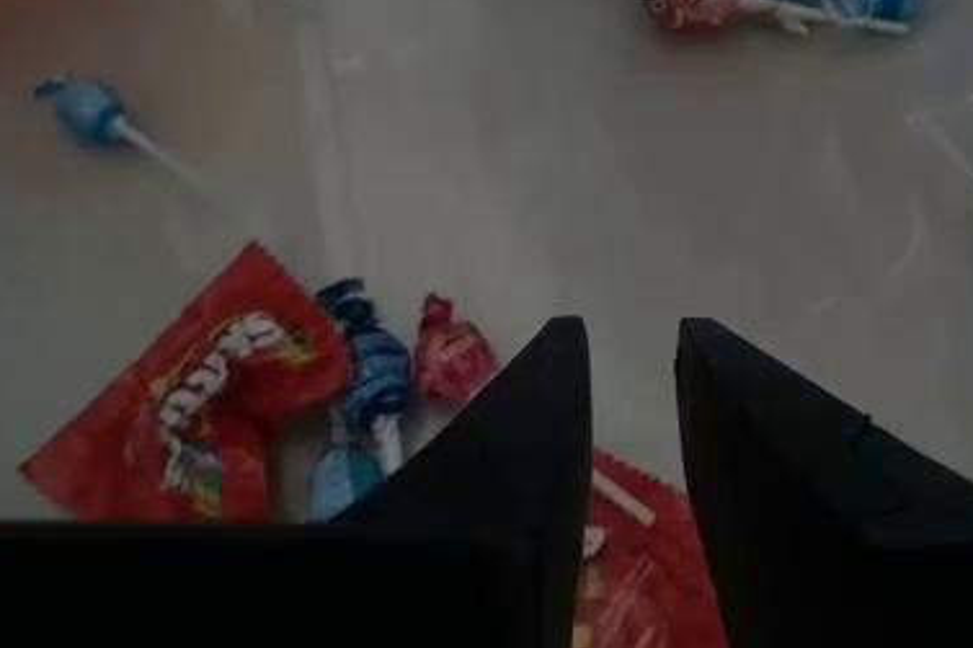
Would panning the wrist camera slightly right bring the red packet near x=153, y=458 nearer the image centre?
A) no B) yes
=> A
From which side should air be blown at the red packet near x=153, y=458 to move it toward the photo's middle, left or right?
A) left B) right
=> A
